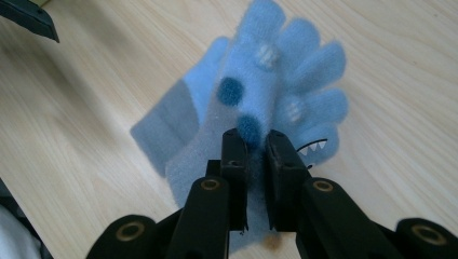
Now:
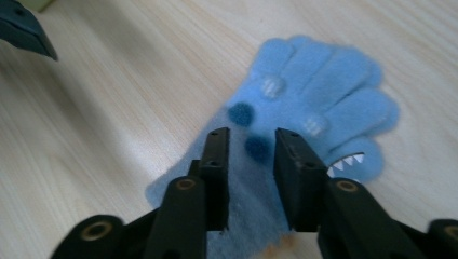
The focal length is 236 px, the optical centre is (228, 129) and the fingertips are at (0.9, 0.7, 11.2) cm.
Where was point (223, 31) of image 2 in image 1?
[174, 32]
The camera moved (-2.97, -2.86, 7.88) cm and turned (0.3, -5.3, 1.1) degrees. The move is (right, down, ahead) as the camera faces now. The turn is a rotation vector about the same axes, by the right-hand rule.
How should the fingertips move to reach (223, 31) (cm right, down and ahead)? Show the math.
In image 1: (174, 32)
Lens distortion: small
Without the rotation = (174, 32) rotated by (-0.3, 5.3, -1.1) degrees = (195, 36)
Parallax in x = 195 - 223 = -28 px
Pixels from centre = 195 - 228 = -33 px
Depth = (focal length * move right - pixels from centre * move ahead) / parallax = (236 * (-2.97) - (-33) * 7.88) / (-28) = (-700.92 - (-260.04)) / (-28) = -440.88 / (-28) = 15.7 cm
Right of the camera = (x - centre x) * depth / focal length = (223 - 228) * 15.7 / 236 = -0.3 cm
Down from the camera = (y - centre y) * depth / focal length = (31 - 129) * 15.7 / 236 = -6.5 cm
From the fingertips = (right, down, depth) - fingertips = (-0.3, -6.5, 15.7) - (0.9, 0.7, 11.2) = (-1.2, -7.2, 4.5) cm
Between the fingers? no
